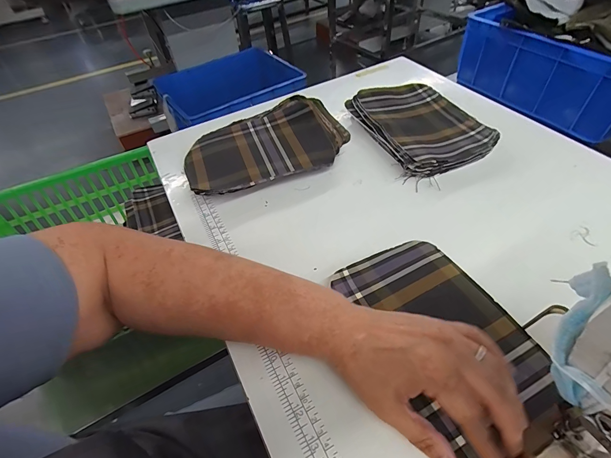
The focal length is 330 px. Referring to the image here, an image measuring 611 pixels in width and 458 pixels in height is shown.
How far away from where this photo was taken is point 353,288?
0.330 m

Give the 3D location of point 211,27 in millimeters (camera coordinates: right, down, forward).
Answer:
(-471, -1010, 1634)

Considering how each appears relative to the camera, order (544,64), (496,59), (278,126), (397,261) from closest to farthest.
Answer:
(397,261) → (278,126) → (544,64) → (496,59)

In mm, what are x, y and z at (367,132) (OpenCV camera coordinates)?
(95, -148, 499)

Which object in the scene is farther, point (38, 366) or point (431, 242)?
point (431, 242)

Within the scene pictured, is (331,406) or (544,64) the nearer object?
(331,406)

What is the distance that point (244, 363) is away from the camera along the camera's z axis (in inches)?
11.46

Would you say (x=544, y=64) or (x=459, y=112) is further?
(x=544, y=64)

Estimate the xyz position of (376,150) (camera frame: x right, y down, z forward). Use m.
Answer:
(0.103, -0.114, 0.473)

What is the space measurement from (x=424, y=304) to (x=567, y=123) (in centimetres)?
91.6

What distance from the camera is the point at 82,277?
24.4cm

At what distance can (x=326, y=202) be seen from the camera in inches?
16.34

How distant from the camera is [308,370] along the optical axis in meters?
0.283

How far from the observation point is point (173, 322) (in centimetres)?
26.5

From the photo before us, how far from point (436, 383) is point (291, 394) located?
0.389ft

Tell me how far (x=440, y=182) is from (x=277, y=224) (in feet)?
0.715

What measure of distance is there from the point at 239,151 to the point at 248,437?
14.60 inches

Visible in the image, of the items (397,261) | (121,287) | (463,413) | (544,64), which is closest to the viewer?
(463,413)

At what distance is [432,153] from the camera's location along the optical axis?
427 millimetres

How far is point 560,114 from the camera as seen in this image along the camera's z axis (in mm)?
905

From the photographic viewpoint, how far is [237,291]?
25.9 centimetres

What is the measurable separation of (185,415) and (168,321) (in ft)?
0.729

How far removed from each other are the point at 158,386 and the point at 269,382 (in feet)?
1.211
